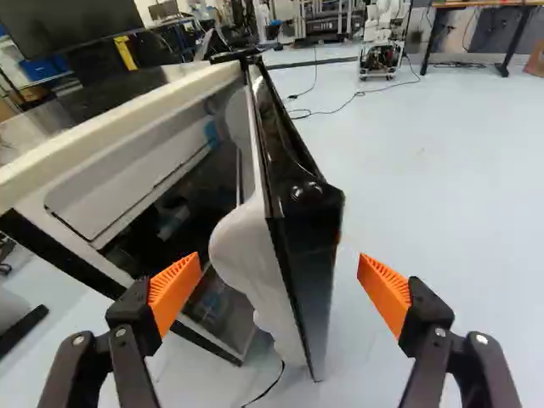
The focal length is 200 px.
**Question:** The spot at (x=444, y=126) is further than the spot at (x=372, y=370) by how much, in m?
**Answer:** 1.06

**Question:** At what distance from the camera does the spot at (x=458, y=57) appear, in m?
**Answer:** 2.79

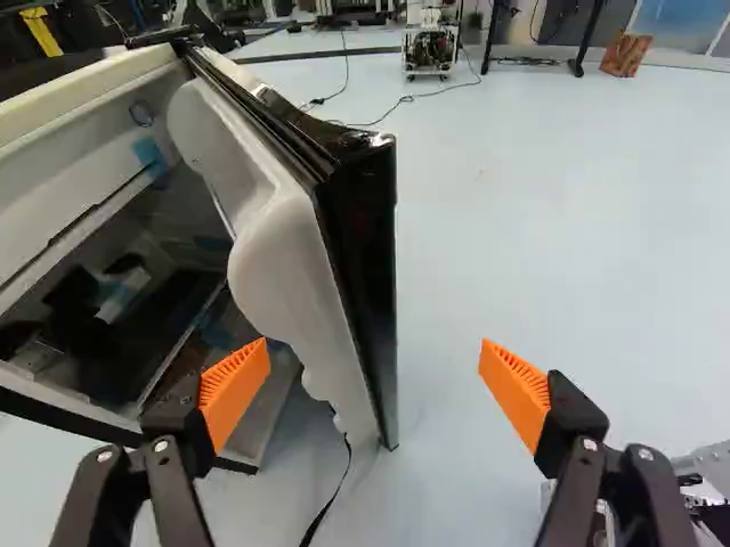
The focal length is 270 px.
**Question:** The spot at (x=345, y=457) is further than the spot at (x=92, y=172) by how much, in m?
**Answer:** 0.35

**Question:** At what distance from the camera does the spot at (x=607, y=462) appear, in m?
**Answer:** 0.10

